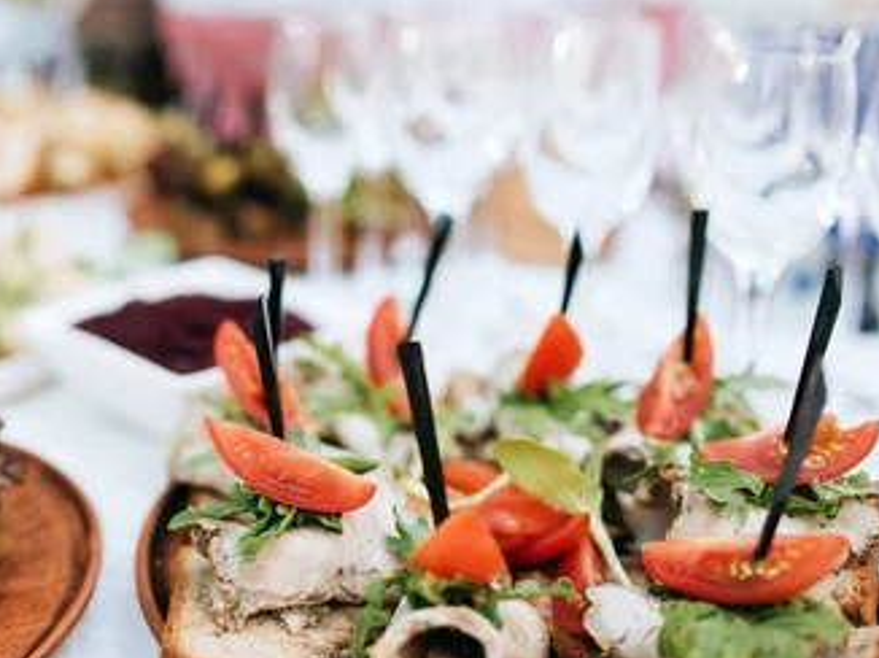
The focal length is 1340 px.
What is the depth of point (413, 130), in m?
0.664
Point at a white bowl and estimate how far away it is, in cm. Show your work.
Position in the image: (138, 373)
Edges: (44, 365), (319, 297)
Size in the image = √((319 − 44)² + (365 − 297)²) = 283 px
Real size ≈ 12.2 cm
Depth = focal length × real size ÷ size in the image = 1340 × 12.2 ÷ 283 = 57.8 cm
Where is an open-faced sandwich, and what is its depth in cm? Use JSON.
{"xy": [273, 578], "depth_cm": 38.8}
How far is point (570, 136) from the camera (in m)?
0.616
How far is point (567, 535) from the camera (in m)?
0.408
